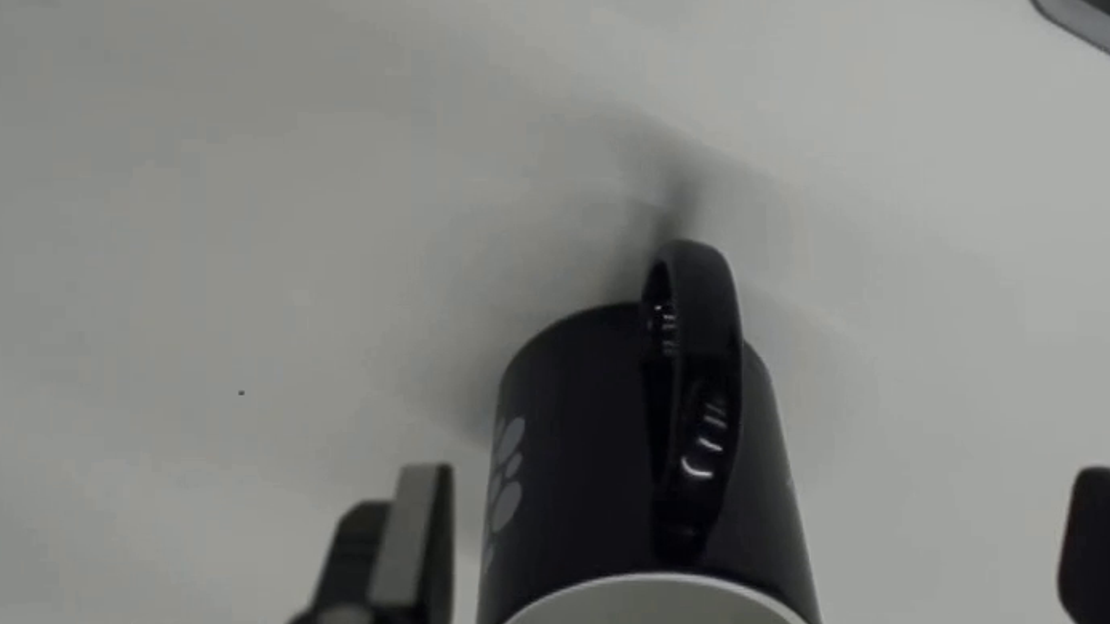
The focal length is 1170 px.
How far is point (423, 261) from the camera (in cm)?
32.6
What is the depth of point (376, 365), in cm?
35.0
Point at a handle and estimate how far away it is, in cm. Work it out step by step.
Pixel: (691, 364)
Edge pixels: (689, 242), (696, 546)
Size in the image = sqrt((696 - 689)^2 + (546 - 242)^2) = 304 px
Real size: about 7.0 cm
Depth = focal length * real size / size in the image = 1170 * 7.0 / 304 = 26.9 cm
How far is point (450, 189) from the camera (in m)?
0.311
